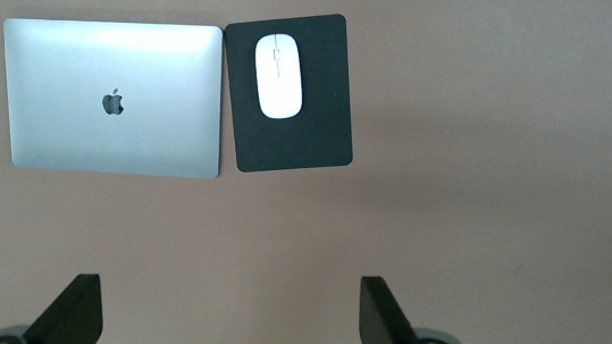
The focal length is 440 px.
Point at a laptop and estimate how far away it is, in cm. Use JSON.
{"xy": [109, 98], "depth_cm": 61.3}
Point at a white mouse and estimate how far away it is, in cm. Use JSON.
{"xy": [275, 53], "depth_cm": 59.3}
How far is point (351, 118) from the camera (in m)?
0.613
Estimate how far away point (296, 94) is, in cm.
60.4
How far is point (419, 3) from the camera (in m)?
0.582
